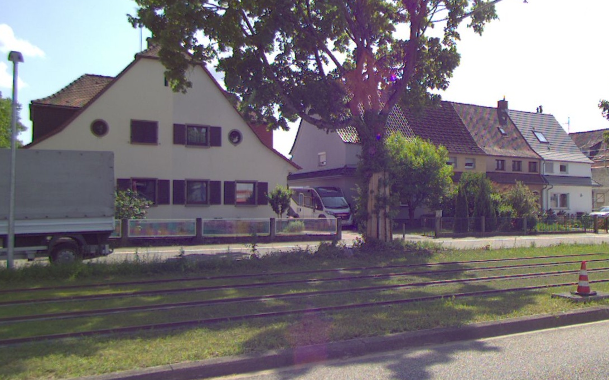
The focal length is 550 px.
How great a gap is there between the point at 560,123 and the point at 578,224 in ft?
69.8

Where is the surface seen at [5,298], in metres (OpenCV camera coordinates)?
(-4.71, 1.66, 9.27)

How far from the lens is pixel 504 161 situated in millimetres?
43914

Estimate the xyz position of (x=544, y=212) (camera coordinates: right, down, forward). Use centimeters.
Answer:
(1686, 152, 3711)

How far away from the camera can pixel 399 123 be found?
4144 cm

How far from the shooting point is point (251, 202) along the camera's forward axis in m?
30.4

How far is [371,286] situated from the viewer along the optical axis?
10.1 metres

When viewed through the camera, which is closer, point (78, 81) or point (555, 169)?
point (78, 81)

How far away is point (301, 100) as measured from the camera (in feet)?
56.4

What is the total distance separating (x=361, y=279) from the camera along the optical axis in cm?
1095

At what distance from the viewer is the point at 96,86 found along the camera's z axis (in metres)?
27.0

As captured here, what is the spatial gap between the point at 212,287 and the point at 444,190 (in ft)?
88.0

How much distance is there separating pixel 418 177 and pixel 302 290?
1028 inches

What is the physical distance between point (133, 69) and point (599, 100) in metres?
23.2

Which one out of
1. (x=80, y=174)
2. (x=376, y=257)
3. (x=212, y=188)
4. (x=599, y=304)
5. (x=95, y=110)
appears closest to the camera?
(x=599, y=304)

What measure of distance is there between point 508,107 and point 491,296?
149ft

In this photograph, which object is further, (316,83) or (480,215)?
(480,215)

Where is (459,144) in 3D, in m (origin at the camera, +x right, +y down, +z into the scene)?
(12.29, -3.51, 42.44)

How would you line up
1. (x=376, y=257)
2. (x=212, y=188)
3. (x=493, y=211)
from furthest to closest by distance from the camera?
(x=493, y=211), (x=212, y=188), (x=376, y=257)

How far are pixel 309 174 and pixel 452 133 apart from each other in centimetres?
1221

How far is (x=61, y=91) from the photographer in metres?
29.0

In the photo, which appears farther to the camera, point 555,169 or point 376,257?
point 555,169

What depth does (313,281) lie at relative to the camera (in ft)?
35.6
